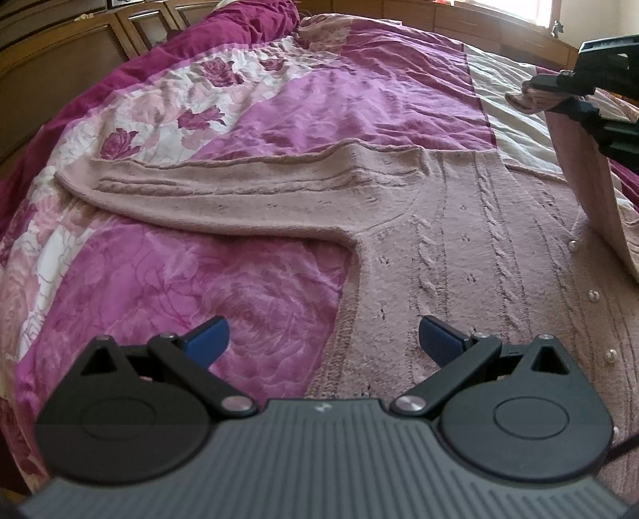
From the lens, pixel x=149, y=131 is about 16.0 inches away.
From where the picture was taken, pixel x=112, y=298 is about 7.7 inches away.
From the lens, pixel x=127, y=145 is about 14.8 inches away.
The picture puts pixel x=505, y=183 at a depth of 12.7 inches.
